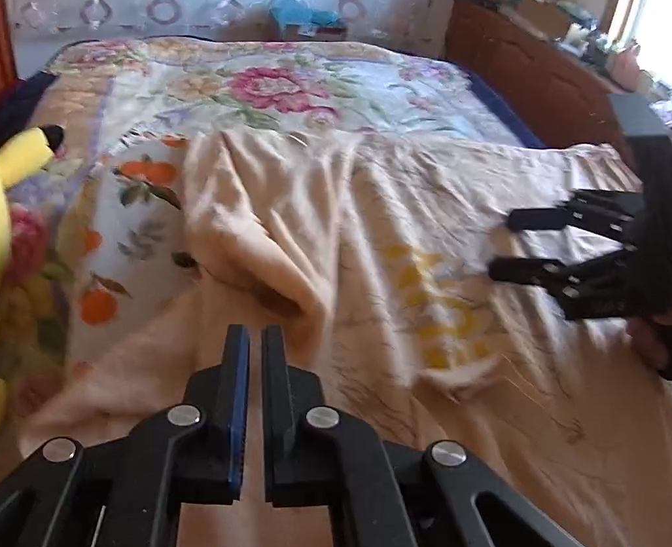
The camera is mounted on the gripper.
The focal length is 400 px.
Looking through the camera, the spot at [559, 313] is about 249 millimeters away.
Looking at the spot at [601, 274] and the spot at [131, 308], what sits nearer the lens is the spot at [131, 308].
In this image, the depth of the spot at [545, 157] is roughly 403 millimeters.
